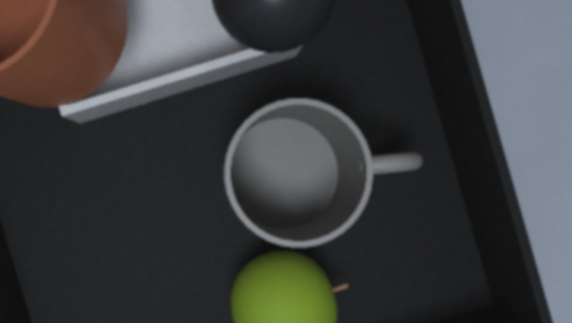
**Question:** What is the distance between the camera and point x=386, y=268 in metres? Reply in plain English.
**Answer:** Close to 0.475 meters.

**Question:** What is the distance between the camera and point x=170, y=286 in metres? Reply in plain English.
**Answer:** Close to 0.461 meters.

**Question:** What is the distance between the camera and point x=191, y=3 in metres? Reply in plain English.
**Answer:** Close to 0.463 meters.

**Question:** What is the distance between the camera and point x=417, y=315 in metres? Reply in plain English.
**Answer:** Close to 0.476 meters.

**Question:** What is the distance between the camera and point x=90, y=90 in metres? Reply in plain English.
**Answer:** Close to 0.390 meters.

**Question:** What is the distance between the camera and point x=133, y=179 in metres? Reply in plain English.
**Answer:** Close to 0.460 meters.

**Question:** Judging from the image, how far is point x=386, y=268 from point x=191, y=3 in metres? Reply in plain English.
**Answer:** Just about 0.210 meters.

